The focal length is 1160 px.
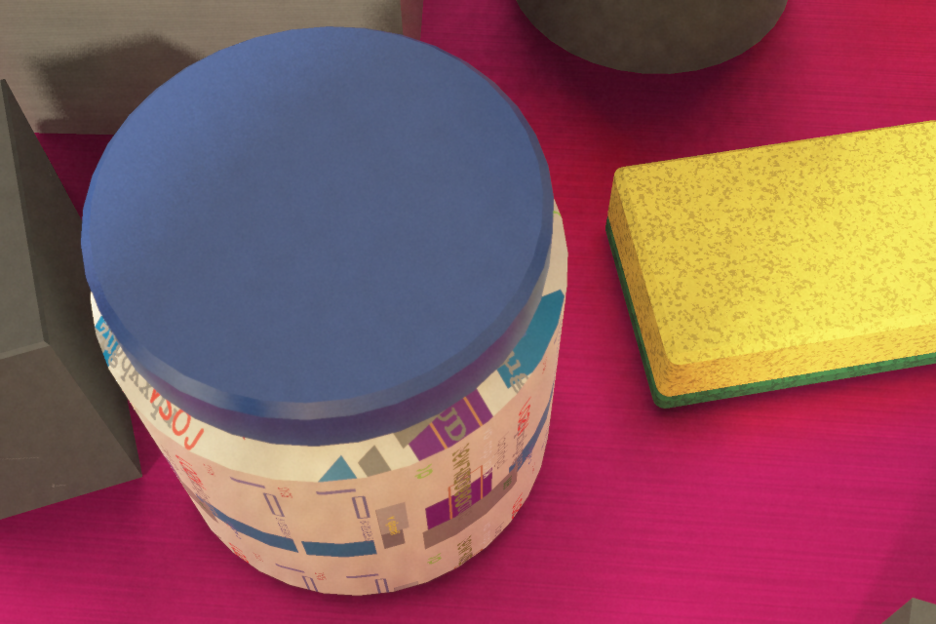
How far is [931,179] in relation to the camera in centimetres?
28.6

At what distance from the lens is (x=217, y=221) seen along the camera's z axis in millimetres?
199

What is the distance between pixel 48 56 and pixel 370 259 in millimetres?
153

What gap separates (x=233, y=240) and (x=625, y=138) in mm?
159

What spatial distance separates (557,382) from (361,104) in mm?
105

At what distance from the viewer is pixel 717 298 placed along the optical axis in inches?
10.64

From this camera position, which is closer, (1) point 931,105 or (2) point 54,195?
(2) point 54,195

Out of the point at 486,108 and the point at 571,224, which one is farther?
the point at 571,224

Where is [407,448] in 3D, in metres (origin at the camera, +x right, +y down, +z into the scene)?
(-0.010, 0.023, 0.197)

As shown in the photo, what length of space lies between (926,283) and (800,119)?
0.076 metres

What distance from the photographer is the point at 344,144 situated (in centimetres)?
20.7

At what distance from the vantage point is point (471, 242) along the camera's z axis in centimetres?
19.6

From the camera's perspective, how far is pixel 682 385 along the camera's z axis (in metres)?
0.275

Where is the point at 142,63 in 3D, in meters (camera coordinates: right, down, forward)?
(-0.085, -0.065, 0.302)

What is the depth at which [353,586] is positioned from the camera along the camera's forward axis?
0.252m

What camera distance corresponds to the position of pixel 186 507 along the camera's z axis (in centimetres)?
27.5

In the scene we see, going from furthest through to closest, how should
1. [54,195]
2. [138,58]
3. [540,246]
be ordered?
[138,58] → [54,195] → [540,246]

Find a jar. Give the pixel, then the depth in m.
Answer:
(334, 300), 0.191 m
